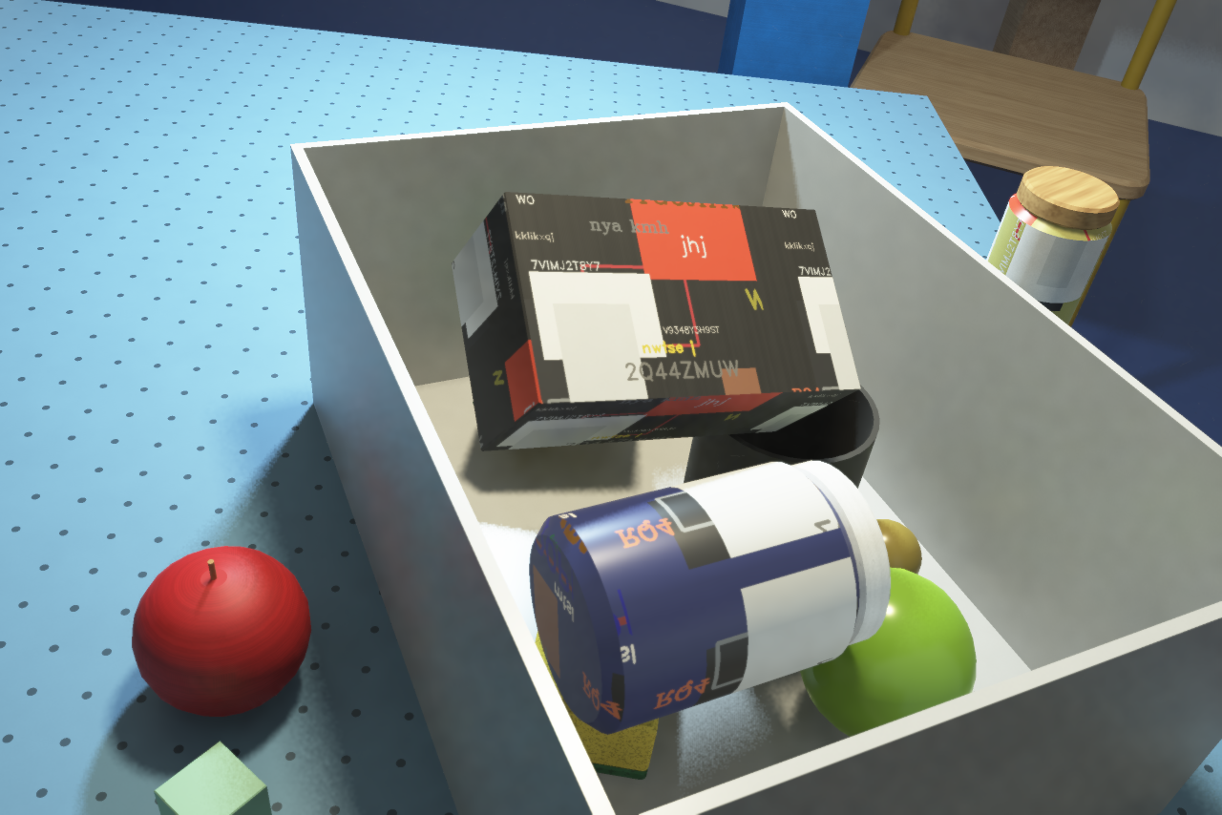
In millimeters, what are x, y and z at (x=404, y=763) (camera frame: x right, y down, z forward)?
(-91, 157, 462)

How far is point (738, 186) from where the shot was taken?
0.668 meters

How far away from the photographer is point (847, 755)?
0.292 metres

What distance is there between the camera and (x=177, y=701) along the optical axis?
43.9 centimetres

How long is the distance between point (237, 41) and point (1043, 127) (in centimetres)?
112.6

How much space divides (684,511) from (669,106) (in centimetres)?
74.2

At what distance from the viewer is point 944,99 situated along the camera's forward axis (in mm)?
1588

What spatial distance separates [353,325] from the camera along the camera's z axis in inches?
18.18

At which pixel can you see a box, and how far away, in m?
(646, 321), 0.420 m

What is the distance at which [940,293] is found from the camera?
0.547 metres

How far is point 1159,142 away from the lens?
2769 mm

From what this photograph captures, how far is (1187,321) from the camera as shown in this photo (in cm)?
206.7

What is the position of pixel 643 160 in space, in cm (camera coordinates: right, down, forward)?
(2.0, -14.7, 62.5)

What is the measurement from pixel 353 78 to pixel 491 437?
2.305ft

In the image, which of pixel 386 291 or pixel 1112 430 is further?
pixel 386 291

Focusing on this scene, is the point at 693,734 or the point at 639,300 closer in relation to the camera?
the point at 639,300

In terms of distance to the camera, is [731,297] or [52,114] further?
[52,114]

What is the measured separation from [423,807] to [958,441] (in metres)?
0.323
